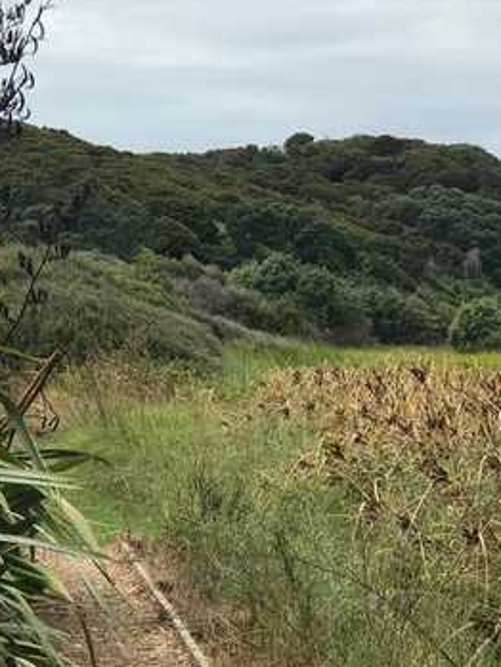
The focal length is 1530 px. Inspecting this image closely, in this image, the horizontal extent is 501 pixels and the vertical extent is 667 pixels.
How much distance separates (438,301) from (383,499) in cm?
2731

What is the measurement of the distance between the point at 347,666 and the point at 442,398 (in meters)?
3.60

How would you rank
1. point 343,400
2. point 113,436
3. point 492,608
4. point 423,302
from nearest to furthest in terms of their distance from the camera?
point 492,608 < point 343,400 < point 113,436 < point 423,302

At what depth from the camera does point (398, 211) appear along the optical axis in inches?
1813

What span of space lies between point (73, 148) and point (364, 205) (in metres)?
9.37

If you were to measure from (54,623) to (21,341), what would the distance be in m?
9.66

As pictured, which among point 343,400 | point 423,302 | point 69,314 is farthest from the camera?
point 423,302

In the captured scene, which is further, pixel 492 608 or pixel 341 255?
pixel 341 255

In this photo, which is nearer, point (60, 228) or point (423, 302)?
point (60, 228)

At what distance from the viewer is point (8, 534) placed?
232 inches

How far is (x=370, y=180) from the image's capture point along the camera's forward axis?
54640mm

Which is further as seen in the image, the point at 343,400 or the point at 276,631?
the point at 343,400

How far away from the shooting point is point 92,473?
43.5 feet

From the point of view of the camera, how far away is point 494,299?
92.8 ft

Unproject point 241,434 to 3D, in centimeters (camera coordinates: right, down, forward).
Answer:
(-7, 78, 1181)

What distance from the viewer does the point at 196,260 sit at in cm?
3269

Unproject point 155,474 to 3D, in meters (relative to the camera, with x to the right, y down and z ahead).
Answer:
(-0.72, 1.07, 11.64)

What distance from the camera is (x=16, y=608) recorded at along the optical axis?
5830 mm

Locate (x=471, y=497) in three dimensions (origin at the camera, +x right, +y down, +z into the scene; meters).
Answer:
(1.07, 0.79, 7.37)

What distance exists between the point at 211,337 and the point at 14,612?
17925 millimetres

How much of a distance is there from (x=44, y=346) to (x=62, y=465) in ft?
39.7

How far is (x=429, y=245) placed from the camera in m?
41.4

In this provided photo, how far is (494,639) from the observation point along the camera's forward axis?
609 cm
